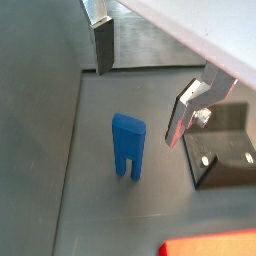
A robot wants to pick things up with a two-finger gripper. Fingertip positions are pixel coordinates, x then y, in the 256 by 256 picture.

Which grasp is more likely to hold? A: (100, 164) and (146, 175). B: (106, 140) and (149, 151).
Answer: B

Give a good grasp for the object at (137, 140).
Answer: [[103, 128], [155, 158]]

